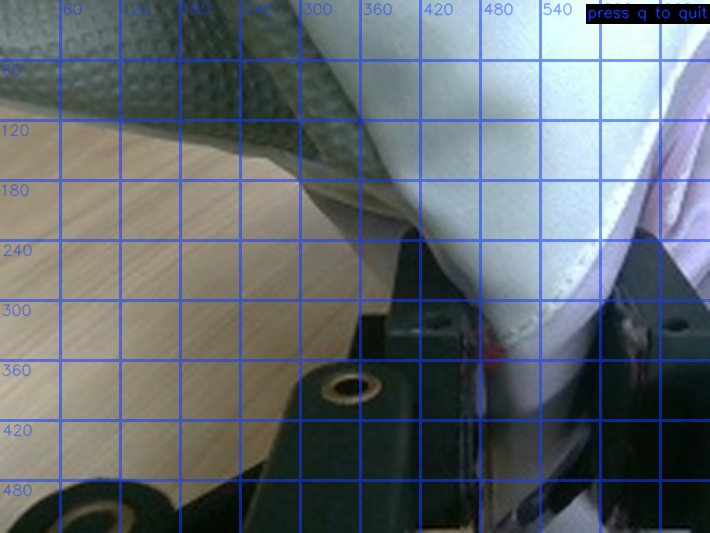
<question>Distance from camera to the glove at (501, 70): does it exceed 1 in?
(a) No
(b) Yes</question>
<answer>b</answer>
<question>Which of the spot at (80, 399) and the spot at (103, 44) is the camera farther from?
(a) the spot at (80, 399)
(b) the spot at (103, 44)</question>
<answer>a</answer>
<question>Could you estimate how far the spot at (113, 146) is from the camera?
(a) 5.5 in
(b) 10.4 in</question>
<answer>b</answer>
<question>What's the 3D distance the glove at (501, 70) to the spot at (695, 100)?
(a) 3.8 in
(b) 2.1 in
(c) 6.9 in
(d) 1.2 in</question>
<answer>d</answer>
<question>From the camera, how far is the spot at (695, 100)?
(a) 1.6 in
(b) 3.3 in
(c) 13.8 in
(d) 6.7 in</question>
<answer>b</answer>
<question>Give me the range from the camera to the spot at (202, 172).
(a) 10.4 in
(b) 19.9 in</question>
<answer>a</answer>
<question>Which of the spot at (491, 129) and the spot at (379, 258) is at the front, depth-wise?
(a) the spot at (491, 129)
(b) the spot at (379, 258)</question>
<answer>a</answer>
